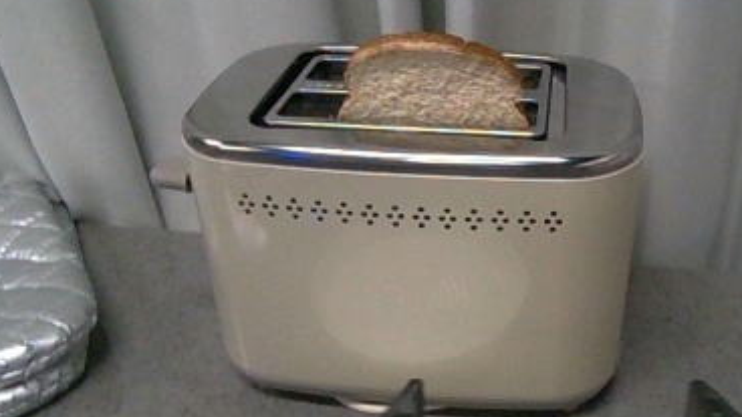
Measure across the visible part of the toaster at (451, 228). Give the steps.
Physical size ≈ 23.6 cm
Edges: (201, 216), (632, 238)
Apparent size = √((632 − 201)² + (238 − 216)²) = 432 px
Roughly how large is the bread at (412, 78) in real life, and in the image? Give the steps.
Physical size ≈ 9.0 cm
Edges: (345, 76), (520, 83)
Apparent size = √((520 − 345)² + (83 − 76)²) = 175 px
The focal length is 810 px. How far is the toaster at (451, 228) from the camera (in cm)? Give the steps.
Depth = focal length × physical size ÷ apparent size = 810 × 23.6 ÷ 432 = 44.2 cm
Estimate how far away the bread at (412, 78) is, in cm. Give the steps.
Depth = focal length × physical size ÷ apparent size = 810 × 9.0 ÷ 175 = 41.7 cm
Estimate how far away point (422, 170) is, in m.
0.40
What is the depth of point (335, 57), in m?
0.51
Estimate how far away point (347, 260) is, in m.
0.43
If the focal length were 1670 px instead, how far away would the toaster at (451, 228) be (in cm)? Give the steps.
Depth = focal length × physical size ÷ apparent size = 1670 × 23.6 ÷ 432 = 91.2 cm
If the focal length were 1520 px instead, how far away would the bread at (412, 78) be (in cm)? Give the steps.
Depth = focal length × physical size ÷ apparent size = 1520 × 9.0 ÷ 175 = 78.2 cm
